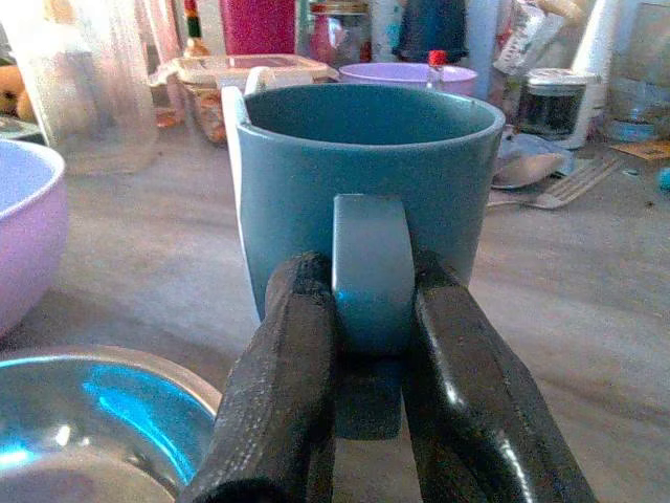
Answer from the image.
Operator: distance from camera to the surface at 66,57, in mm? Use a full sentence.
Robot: Along the camera's viewing axis, the surface at 66,57 is 306 mm out.
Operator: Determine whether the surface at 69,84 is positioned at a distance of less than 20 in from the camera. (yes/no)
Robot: yes
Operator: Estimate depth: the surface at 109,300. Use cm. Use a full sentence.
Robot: From the viewpoint of this photo, the surface at 109,300 is 19.4 cm away.
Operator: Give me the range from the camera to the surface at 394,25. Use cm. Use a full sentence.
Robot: The range from the camera to the surface at 394,25 is 52.4 cm.
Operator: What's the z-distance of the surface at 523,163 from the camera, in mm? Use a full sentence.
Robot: The z-distance from the camera to the surface at 523,163 is 315 mm.
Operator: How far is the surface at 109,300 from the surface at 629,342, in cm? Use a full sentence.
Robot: Between the surface at 109,300 and the surface at 629,342, the distance is 22.2 cm.
